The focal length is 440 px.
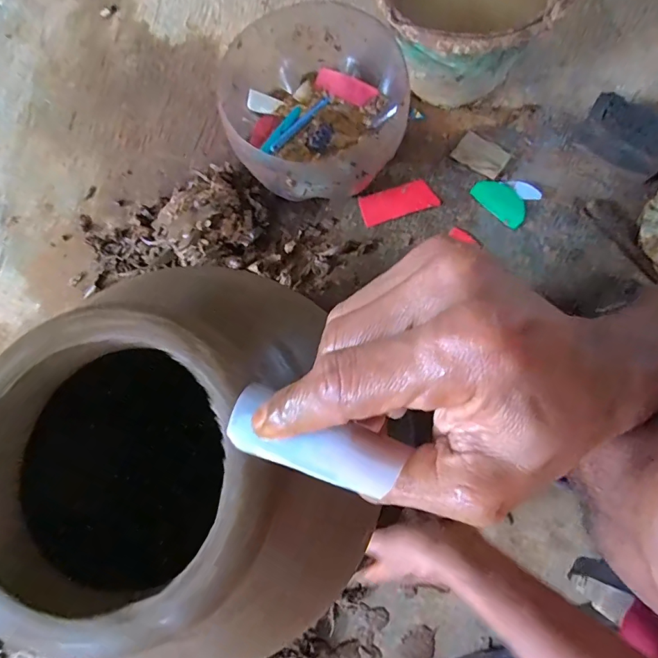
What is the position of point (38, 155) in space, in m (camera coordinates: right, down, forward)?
(-0.454, -0.272, 0.696)

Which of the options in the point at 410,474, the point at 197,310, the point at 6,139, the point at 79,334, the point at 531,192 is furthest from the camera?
the point at 6,139

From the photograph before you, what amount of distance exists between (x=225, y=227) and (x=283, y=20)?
0.29 m

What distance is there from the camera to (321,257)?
62.8 centimetres

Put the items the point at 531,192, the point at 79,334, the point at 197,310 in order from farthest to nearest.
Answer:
the point at 531,192 → the point at 197,310 → the point at 79,334

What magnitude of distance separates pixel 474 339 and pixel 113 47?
0.87m

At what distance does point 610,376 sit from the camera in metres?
0.17

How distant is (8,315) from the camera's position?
0.63m

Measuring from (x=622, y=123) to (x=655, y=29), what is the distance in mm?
251

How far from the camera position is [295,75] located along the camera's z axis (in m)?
0.69

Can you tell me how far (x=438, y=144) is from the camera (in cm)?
65.4

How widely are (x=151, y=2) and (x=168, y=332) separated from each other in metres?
0.82

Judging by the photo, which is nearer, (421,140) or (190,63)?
(421,140)

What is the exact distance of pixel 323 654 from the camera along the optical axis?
52.3cm

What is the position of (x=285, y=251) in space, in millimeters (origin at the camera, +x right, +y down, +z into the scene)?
(-62, -112, 631)

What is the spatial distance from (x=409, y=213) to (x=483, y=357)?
55.3cm

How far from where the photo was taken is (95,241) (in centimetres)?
65.1

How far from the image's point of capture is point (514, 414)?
5.27 inches

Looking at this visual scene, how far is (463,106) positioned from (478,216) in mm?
176

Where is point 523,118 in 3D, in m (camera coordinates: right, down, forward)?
(0.295, -0.319, 0.665)

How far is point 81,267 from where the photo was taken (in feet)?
2.12

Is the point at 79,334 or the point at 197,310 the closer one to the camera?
the point at 79,334
